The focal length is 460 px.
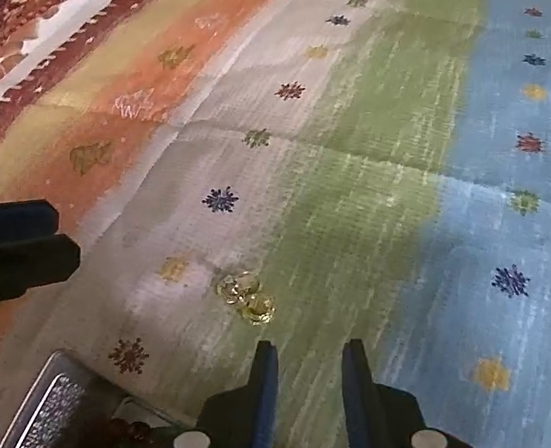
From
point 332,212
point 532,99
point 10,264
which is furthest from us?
point 532,99

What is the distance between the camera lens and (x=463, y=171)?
28.6cm

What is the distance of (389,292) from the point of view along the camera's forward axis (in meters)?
0.246

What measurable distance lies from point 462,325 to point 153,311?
0.577 ft

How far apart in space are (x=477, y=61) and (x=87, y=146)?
1.127 feet

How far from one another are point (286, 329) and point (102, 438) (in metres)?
0.117

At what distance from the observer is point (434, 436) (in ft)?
0.248

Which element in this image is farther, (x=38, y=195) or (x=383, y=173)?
(x=38, y=195)

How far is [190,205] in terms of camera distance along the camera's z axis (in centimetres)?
30.5

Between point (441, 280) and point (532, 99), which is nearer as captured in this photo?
point (441, 280)

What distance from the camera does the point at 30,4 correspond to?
24.51 inches

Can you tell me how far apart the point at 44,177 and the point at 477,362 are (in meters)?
0.345

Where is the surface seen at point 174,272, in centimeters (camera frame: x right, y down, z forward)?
(-6.2, 2.9, 27.5)

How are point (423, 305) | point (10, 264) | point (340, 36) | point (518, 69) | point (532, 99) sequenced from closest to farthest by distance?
point (10, 264), point (423, 305), point (532, 99), point (518, 69), point (340, 36)

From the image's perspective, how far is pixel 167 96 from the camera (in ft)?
1.259

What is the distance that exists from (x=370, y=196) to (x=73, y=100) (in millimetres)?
310

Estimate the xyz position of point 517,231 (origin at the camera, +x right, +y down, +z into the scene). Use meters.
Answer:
(0.148, 0.003, 0.252)

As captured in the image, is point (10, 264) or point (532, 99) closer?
point (10, 264)

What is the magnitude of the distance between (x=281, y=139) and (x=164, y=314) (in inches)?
5.85

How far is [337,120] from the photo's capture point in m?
0.333

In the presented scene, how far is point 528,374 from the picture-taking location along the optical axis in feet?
0.657

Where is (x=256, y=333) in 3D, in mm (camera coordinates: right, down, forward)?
(-11, 60, 245)

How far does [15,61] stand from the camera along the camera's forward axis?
0.511m
